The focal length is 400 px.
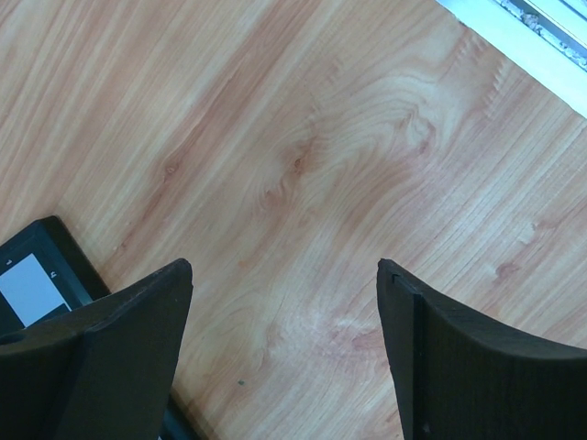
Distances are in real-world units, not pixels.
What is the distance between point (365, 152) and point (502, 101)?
0.226ft

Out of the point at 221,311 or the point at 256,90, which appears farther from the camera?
the point at 221,311

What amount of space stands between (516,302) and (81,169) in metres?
0.249

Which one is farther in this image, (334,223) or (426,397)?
(334,223)

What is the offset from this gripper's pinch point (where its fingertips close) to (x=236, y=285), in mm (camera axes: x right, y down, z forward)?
(-29, 18, 75)

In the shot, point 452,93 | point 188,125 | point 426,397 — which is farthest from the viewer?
point 188,125

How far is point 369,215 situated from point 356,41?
0.285ft

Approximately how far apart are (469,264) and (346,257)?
0.208 feet

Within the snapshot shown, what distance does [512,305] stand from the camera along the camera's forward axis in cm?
20.2

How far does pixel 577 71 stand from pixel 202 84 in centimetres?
19.3

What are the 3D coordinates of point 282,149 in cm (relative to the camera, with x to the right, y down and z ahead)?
(-0.5, -3.7, 20.7)

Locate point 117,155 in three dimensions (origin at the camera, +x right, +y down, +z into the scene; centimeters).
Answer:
(-9.8, -3.6, 22.1)

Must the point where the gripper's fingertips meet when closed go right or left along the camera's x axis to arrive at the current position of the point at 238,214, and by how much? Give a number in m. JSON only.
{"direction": "left", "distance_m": 0.026}

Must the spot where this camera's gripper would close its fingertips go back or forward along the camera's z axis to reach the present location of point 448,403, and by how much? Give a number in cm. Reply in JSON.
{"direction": "back", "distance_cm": 7.1}

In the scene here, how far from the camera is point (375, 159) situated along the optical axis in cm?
20.0

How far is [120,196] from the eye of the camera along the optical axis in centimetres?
22.5

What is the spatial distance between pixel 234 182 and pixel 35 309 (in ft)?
0.452

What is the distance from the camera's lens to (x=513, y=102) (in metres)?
0.186

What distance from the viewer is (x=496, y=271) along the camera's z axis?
201mm

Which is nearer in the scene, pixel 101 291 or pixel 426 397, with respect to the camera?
pixel 426 397

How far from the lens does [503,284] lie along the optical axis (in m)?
0.201

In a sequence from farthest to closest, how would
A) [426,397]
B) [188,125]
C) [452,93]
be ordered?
[188,125] → [452,93] → [426,397]

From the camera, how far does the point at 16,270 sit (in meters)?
0.225

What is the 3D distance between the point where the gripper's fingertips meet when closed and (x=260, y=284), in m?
0.076

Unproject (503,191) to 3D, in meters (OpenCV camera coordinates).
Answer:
(0.104, -0.014, 0.193)

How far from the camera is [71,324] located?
0.085 metres

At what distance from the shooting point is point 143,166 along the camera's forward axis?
8.66 inches
